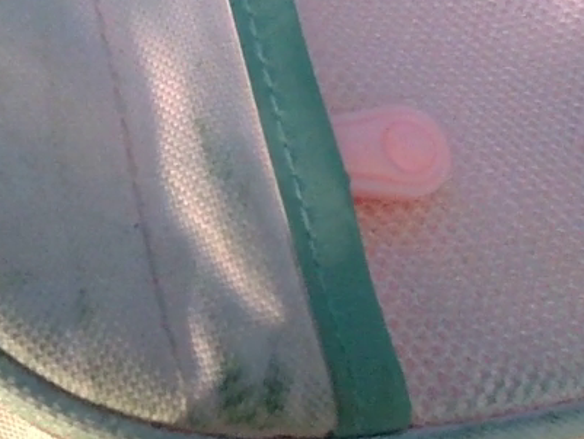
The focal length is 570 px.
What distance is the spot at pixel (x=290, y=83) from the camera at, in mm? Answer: 79
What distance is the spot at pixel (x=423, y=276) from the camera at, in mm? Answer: 81
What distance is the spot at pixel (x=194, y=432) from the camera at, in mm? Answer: 65
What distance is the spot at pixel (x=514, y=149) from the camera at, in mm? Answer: 90
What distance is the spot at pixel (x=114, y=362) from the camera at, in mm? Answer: 64
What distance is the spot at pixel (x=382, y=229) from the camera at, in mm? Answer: 83
